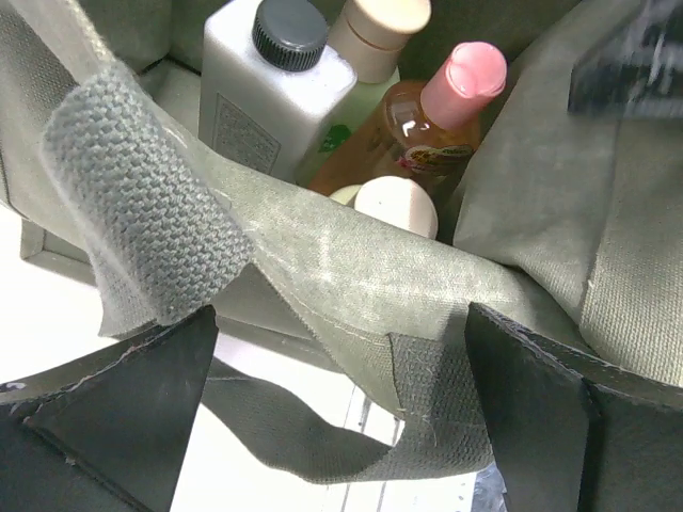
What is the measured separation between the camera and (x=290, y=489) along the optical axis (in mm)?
302

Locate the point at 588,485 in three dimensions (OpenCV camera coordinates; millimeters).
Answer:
(44, 40, 74)

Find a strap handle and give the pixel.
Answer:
(139,225)

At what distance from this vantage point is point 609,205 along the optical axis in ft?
0.434

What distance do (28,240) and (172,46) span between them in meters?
0.184

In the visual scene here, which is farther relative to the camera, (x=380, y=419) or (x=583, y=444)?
(x=380, y=419)

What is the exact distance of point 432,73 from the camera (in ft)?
0.962

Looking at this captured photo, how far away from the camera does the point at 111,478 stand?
0.272 ft

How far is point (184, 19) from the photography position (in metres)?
0.308

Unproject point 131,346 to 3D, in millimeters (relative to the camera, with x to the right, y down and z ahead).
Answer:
(-51, 21, 101)

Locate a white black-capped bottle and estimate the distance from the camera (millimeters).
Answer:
[267,92], 211 millimeters

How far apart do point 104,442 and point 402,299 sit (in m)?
0.095

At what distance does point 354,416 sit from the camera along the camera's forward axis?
0.331m

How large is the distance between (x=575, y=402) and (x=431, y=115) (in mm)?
173

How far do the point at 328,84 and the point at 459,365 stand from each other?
5.95 inches

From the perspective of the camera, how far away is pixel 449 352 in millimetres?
140

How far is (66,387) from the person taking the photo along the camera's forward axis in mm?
75

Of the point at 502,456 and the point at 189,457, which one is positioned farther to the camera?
the point at 189,457

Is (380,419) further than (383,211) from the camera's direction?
Yes

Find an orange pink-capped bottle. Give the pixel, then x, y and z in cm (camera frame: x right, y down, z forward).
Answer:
[427, 117], at (4.5, -7.5, 21.9)
